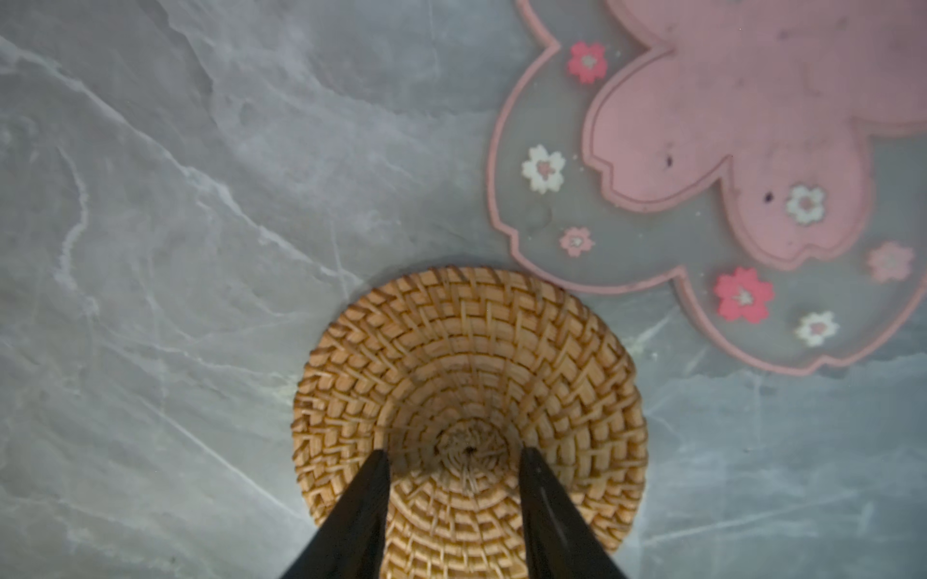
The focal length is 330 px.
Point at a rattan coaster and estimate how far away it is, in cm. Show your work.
Position in the image: (468, 365)
Endpoints: (292, 423), (644, 421)
Span in the image = √((644 - 292)² + (423 - 421)²) = 352 px
True span ≈ 10.3 cm
Distance from the camera = focal length · true span / span in the image = 330 · 10.3 / 352 = 9.7 cm
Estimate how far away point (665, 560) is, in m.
0.104
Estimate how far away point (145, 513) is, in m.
0.115
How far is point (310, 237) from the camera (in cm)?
9.8
